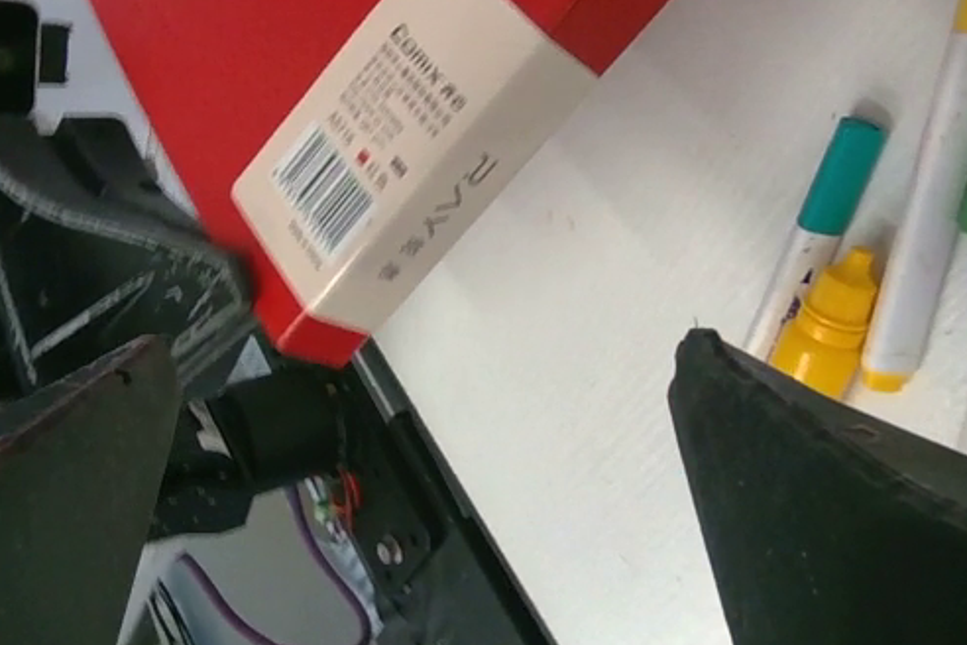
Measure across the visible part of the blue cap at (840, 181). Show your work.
Physical size ≈ 3.1 cm
Edge pixels: (818, 233), (866, 121)
Size in pixels = √((866 - 818)² + (233 - 121)²) = 122 px
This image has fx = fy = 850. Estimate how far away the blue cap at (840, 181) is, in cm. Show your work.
Distance = focal length × physical size / size in pixels = 850 × 3.1 / 122 = 21.6 cm
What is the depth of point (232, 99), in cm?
21.8
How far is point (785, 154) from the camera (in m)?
0.241
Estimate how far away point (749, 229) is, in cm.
25.4
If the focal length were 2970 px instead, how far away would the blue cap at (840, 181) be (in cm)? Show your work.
Distance = focal length × physical size / size in pixels = 2970 × 3.1 / 122 = 75.5 cm
